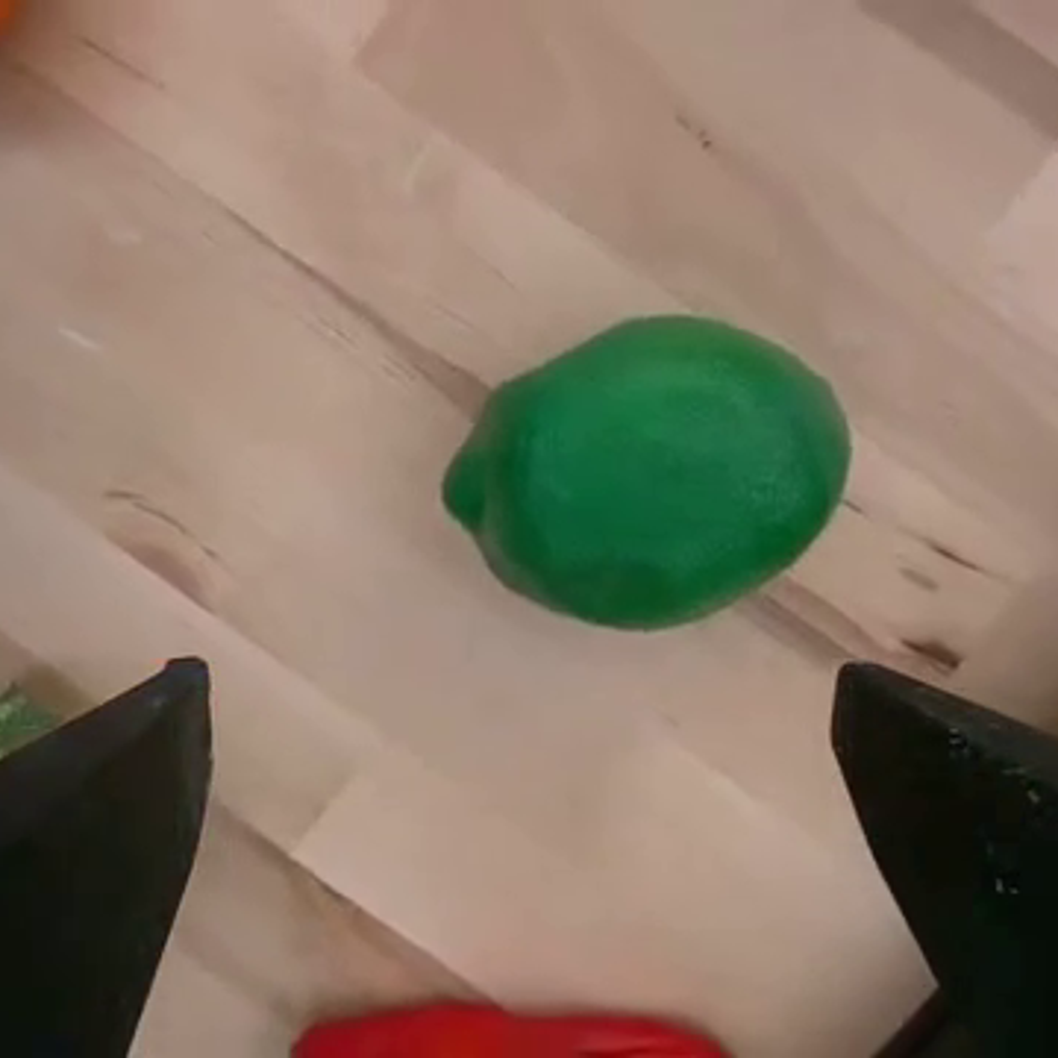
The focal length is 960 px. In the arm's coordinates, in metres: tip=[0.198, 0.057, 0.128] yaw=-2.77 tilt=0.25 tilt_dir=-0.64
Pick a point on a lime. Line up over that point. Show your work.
Lime: at (653, 474)
Going straight down, the gripper lands at: (557, 563)
Error right in the image ≈ 0.018 m
Error up in the image ≈ 0.019 m
Image right, in the arm's axes = (cos(yaw), sin(yaw)) = (cos(-2.77), sin(-2.77)) = (-0.932, -0.363)
Image up, in the arm's axes = (-sin(yaw), cos(yaw)) = (0.363, -0.932)
Move = error right × image right + error up × image up = 0.018 × (-0.932, -0.363) + 0.019 × (0.363, -0.932) = (-0.010, -0.024) m
Target = tip + move = (0.198, 0.057) + (-0.010, -0.024) = (0.188, 0.033) m
Length of the move = √((-0.010)² + (-0.024)²) = 0.026 m
Lined up before the move (within 0.02 m)? 0.026 ≥ 0.02, so no
